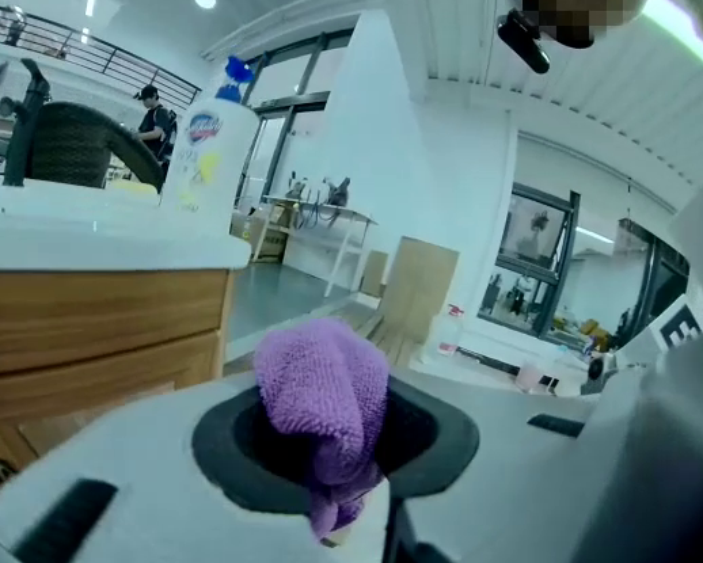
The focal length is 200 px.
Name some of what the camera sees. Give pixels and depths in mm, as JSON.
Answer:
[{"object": "cloth", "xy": [323, 399], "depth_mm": 63}]

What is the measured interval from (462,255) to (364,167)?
148.0 cm

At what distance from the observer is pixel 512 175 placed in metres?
1.67

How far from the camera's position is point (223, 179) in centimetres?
17.1

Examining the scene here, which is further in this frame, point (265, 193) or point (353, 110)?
point (265, 193)

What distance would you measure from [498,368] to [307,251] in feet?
8.09

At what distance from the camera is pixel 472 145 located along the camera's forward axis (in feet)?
5.80

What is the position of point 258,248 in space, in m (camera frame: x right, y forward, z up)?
(-1.007, 2.059, 0.345)

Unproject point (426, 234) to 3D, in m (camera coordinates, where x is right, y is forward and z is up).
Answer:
(0.797, 2.070, 0.488)

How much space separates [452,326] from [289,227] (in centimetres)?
198.1

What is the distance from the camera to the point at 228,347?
2.381ft

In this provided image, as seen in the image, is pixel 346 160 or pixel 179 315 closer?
pixel 179 315

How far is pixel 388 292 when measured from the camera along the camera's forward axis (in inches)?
87.16

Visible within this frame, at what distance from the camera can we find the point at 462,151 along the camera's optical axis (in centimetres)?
182.3

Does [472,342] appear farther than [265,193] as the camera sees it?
No

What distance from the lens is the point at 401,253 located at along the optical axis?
2.16m

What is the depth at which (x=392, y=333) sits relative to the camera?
193.1cm

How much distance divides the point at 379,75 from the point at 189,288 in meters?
3.34
